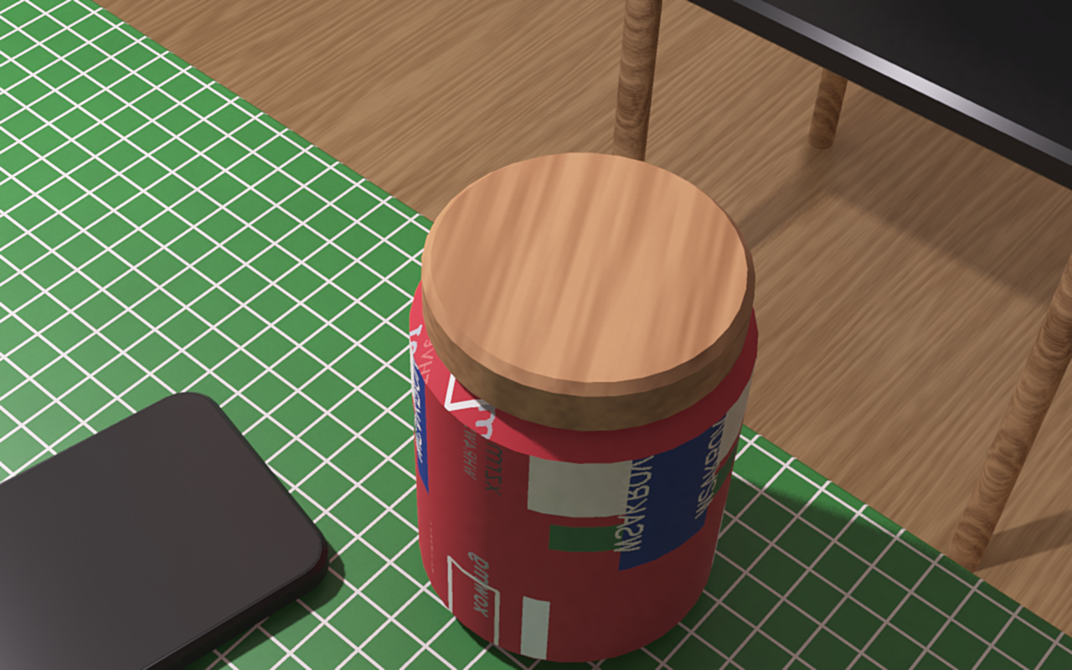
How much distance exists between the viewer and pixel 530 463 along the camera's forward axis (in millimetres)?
320

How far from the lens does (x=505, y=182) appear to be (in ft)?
1.120

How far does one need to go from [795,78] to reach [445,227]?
148.2 cm

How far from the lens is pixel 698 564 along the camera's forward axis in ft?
1.223

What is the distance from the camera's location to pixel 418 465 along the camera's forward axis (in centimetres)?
36.4

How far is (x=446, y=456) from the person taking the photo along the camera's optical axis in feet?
1.109

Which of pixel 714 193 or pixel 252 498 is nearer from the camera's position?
pixel 252 498

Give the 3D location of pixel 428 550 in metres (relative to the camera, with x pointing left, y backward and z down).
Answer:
(0.026, -0.382, 0.053)

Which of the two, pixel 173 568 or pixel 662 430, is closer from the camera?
pixel 662 430

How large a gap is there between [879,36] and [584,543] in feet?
2.641

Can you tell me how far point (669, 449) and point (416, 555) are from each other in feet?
0.353

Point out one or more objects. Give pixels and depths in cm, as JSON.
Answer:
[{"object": "jar", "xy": [578, 400], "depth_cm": 30.6}]

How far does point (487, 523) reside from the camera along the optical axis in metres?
0.343

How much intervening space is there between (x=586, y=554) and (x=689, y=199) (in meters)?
0.081

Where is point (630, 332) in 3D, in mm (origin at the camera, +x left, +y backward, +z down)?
(-19, -314, -1)

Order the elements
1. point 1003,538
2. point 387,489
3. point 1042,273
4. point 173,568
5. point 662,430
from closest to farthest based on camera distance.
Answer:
point 662,430, point 173,568, point 387,489, point 1003,538, point 1042,273

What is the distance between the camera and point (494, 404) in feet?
1.038

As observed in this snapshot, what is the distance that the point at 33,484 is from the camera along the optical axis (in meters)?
0.405
